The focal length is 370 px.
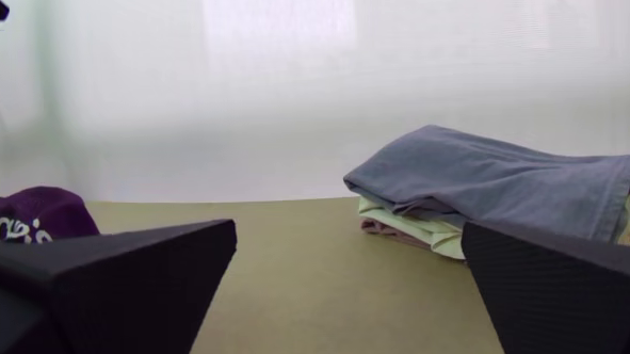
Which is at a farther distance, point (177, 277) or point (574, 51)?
point (574, 51)

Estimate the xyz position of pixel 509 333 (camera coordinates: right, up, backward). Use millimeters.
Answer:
(46, -40, -75)

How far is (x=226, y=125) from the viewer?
26.79 inches

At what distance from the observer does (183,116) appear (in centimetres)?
69.4

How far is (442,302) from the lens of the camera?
0.965 ft

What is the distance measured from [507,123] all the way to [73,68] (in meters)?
0.954

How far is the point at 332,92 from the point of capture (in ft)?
2.046

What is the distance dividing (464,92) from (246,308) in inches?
19.18

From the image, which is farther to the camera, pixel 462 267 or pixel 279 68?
pixel 279 68

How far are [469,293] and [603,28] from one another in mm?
579

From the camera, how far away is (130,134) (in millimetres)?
734

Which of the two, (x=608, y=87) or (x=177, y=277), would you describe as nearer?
(x=177, y=277)

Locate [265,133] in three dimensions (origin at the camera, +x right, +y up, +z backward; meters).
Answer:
(-0.091, 0.079, -0.670)

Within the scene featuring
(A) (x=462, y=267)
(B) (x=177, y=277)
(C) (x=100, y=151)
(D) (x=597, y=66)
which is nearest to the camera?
(B) (x=177, y=277)

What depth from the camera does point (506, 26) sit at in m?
0.527

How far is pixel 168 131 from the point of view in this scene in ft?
2.332

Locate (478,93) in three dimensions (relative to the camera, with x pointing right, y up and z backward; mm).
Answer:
(280, 141, -575)

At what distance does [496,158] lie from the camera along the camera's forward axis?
1.184 ft

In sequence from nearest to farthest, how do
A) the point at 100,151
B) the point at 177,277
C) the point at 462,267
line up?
the point at 177,277 → the point at 462,267 → the point at 100,151

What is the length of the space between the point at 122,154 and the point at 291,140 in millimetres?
411

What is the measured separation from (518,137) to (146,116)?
0.737 m

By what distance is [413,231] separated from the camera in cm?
39.0

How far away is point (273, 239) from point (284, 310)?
15.6 centimetres
